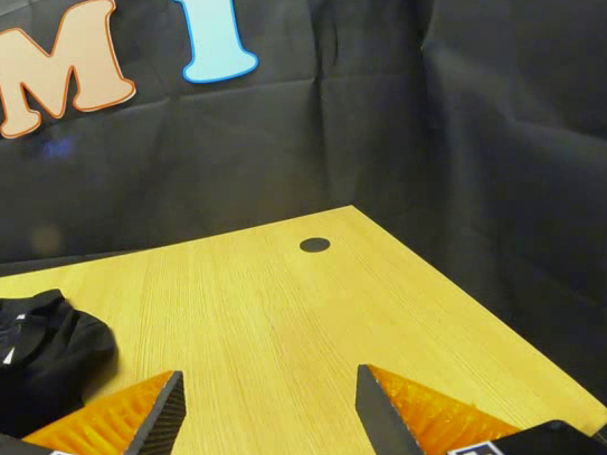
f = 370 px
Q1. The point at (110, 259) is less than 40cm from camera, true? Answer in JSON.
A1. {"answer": false}

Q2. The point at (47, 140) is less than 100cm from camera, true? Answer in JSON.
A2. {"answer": true}

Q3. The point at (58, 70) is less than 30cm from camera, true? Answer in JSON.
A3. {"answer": false}

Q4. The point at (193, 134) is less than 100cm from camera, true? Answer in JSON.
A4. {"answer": true}

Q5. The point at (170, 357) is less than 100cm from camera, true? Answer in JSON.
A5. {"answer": true}

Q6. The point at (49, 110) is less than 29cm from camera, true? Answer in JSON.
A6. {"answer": false}

